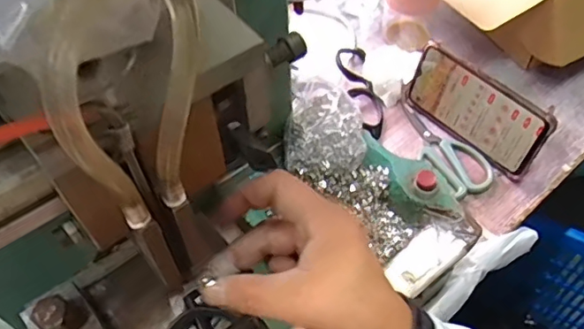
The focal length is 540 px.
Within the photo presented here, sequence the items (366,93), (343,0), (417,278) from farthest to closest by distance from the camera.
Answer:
(343,0), (366,93), (417,278)

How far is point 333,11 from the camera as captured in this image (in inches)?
29.72

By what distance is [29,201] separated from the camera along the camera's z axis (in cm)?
20.9

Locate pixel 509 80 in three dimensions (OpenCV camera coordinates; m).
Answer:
(0.286, -0.108, 0.697)

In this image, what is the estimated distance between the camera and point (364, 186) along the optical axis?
0.49m

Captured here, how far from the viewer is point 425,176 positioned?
47.4 centimetres

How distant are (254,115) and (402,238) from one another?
26.4 cm

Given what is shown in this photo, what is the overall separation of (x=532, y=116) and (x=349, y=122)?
0.19 metres

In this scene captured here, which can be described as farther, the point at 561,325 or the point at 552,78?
the point at 561,325

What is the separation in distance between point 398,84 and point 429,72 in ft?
0.13

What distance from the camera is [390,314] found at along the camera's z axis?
262 mm

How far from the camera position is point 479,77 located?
569 mm

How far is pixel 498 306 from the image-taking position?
1.06 meters

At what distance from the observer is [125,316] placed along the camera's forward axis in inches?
11.73

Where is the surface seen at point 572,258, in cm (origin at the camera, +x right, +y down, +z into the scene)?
(52.7, 17.5, 94.7)

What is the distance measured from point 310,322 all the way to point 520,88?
1.799 feet

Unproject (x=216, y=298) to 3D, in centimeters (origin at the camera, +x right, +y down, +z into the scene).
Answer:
(-3.8, 7.0, 27.7)

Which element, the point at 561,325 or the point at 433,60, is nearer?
the point at 433,60

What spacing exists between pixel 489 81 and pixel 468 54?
17.4 cm

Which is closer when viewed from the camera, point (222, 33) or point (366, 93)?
point (222, 33)

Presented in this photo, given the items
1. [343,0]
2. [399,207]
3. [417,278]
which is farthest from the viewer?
[343,0]

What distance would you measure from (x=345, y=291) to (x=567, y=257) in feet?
2.82

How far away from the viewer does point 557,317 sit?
1.09m
